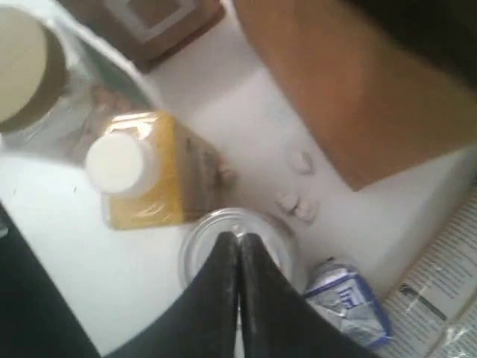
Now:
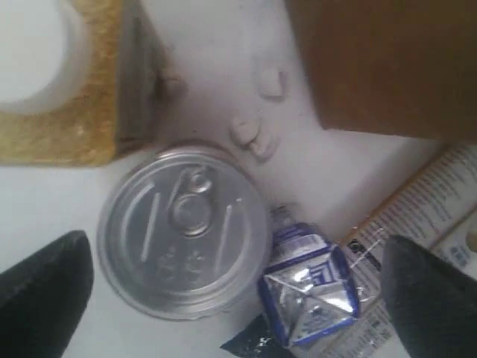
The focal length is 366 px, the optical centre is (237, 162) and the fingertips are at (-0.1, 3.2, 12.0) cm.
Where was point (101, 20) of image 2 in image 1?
[162, 144]
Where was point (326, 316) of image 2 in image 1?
[362, 335]
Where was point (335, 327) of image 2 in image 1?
[373, 344]
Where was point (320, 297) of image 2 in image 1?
[354, 319]
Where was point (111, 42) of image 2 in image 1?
[169, 155]
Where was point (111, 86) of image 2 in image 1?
[174, 178]
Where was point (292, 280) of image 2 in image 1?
[326, 304]
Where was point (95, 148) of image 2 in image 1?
[170, 213]
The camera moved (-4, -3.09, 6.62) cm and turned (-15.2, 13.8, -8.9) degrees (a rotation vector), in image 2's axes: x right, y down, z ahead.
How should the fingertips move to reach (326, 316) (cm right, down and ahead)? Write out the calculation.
In image 1: (362, 335)
Lens distortion: small
With the camera's turn undone = (362, 335) rotated by (15.2, -13.8, 8.9) degrees = (246, 231)
Disparity in y = 231 - 316 = -85 px
Pixels from centre = 231 - 162 = 69 px
Depth = (focal length * move down - pixels from centre * move ahead) / disparity = (366 * (-3.09) - 69 * 6.62) / (-85) = (-1130.94 - 456.78) / (-85) = -1587.72 / (-85) = 18.7 cm
Right of the camera = (x - centre x) * depth / focal length = (326 - 237) * 18.7 / 366 = 4.5 cm
Down from the camera = (y - centre y) * depth / focal length = (316 - 162) * 18.7 / 366 = 7.9 cm
Offset = (right, down, depth) - fingertips = (4.5, 7.9, 18.7) - (-0.1, 3.2, 12.0) = (4.6, 4.7, 6.7) cm
Would closing now pinch that exact spot? no
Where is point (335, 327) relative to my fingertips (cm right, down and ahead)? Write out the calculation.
In image 1: (373, 344)
Lens distortion: small
With the camera's turn undone = (373, 344) rotated by (15.2, -13.8, 8.9) degrees = (253, 239)
Disparity in y = 239 - 327 = -88 px
Pixels from centre = 239 - 162 = 77 px
Depth = (focal length * move down - pixels from centre * move ahead) / disparity = (366 * (-3.09) - 77 * 6.62) / (-88) = (-1130.94 - 509.74) / (-88) = -1640.68 / (-88) = 18.6 cm
Right of the camera ≈ 4.9 cm
Down from the camera ≈ 8.2 cm
Offset = (right, down, depth) - fingertips = (4.9, 8.2, 18.6) - (-0.1, 3.2, 12.0) = (5.0, 5.0, 6.6) cm
Would closing now pinch that exact spot? no
